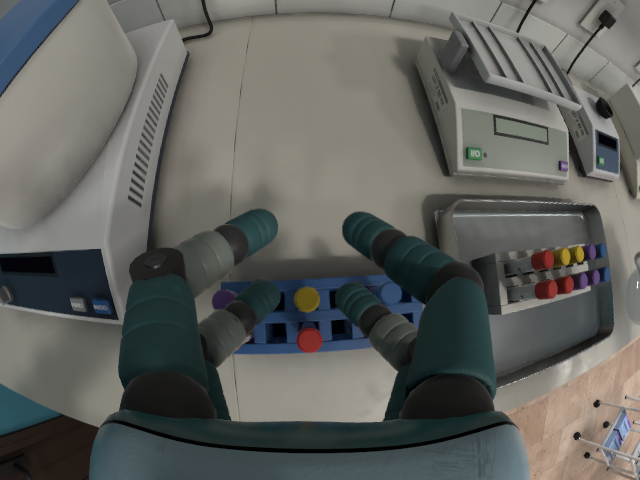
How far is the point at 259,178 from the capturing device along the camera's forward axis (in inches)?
11.59

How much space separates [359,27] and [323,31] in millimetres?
63

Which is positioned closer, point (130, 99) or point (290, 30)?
point (130, 99)

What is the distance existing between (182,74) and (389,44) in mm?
318

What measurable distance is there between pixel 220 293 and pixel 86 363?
0.262 m

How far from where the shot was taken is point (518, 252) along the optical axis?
0.233 m

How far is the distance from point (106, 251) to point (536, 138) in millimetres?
498

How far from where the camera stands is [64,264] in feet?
0.610

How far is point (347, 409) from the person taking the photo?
244 millimetres

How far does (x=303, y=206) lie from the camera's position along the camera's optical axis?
0.949 ft

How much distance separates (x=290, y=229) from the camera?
0.283 m

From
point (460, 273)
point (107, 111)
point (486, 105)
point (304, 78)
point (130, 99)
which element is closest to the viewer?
point (460, 273)

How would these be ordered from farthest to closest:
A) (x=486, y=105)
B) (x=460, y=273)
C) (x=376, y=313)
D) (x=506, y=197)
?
(x=506, y=197) > (x=486, y=105) > (x=376, y=313) > (x=460, y=273)

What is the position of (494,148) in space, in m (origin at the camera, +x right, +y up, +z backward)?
(0.209, 0.110, -0.277)

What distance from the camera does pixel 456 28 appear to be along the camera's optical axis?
0.804ft

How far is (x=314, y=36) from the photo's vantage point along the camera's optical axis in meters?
0.354

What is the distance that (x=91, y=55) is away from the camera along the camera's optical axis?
5.62 inches

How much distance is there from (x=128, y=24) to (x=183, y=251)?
54.3cm

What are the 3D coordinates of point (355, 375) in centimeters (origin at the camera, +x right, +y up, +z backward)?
(3.5, -13.4, -25.3)

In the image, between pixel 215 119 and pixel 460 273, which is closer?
pixel 460 273

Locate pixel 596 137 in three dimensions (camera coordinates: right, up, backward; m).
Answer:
(0.463, 0.172, -0.280)

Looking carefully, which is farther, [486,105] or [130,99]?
[486,105]

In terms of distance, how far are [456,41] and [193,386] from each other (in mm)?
361
